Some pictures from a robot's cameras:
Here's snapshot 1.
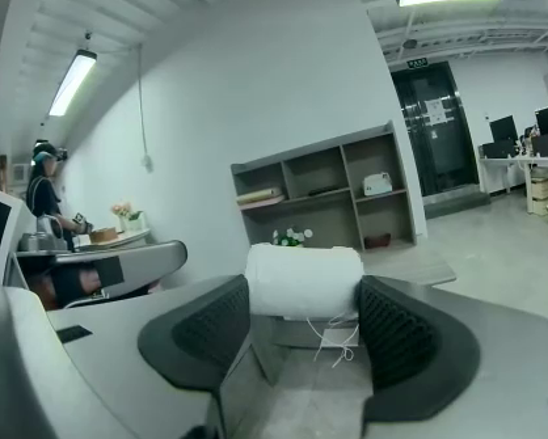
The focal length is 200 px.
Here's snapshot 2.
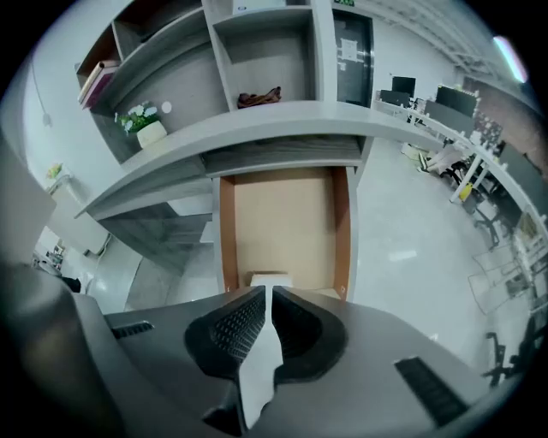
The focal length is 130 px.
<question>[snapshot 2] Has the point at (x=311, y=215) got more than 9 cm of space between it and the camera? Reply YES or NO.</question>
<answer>YES.</answer>
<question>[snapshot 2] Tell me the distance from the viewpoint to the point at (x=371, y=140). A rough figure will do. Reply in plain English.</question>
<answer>The camera is 11 cm from the point at (x=371, y=140).</answer>
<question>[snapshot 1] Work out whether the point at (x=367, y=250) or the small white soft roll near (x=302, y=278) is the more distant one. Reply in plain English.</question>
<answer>Farther: the point at (x=367, y=250)</answer>
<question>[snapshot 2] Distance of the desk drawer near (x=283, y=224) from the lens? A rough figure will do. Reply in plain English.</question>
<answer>Looks like 21 cm.</answer>
